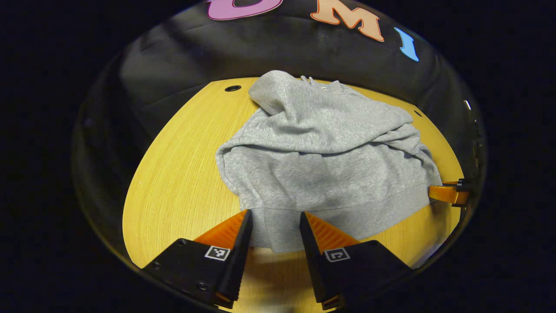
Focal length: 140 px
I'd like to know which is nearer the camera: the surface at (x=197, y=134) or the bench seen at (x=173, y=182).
bench seen at (x=173, y=182)

